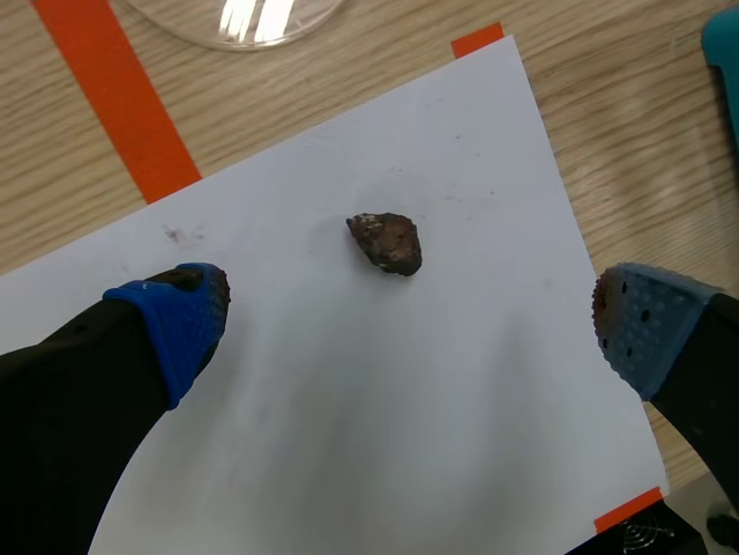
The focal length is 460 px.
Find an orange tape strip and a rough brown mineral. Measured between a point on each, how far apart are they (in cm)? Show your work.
Orange tape strip: at (90, 39), depth ≈ 13.9 cm
Rough brown mineral: at (386, 237), depth ≈ 14.5 cm
Offset across the image ≈ 11.0 cm
Depth offset = 14.5 - 13.9 = 0.6 cm
Straight-line distance = √(offset across the image² + depth offset²) = √(11.0² + 0.6²) = 11.0 cm
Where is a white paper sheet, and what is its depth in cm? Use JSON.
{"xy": [440, 411], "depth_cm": 18.1}
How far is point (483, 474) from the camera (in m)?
0.19
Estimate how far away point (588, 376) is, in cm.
19.0
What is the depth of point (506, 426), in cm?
18.7
